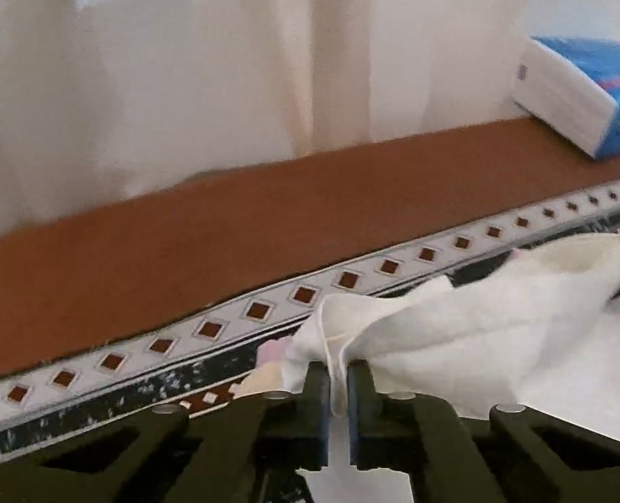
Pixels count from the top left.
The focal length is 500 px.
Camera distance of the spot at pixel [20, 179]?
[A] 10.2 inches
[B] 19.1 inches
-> A
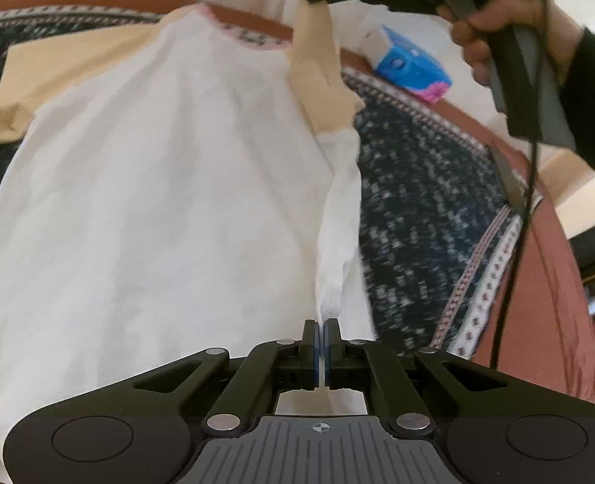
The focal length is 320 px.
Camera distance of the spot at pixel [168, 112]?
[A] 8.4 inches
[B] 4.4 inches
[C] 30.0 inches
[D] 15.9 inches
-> A
